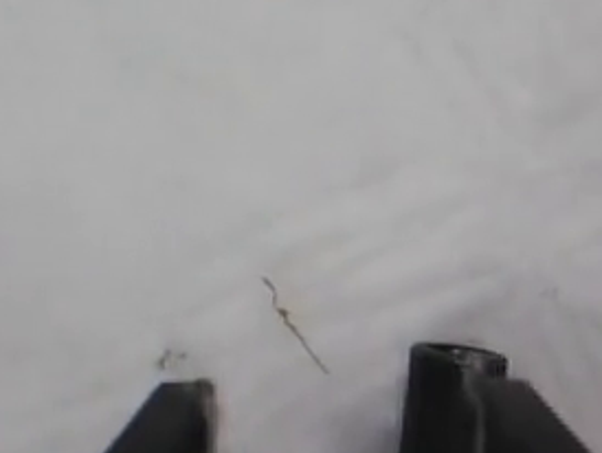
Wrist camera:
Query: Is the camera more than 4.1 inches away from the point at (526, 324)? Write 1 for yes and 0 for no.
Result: 1
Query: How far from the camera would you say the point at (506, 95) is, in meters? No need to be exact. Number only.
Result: 0.20
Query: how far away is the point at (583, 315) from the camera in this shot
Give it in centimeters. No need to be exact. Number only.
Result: 20
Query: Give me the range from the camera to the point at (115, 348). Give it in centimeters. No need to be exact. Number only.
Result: 21
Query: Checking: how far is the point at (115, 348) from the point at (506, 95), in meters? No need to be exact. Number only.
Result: 0.09
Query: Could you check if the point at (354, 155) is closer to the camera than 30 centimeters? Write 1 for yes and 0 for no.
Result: 1
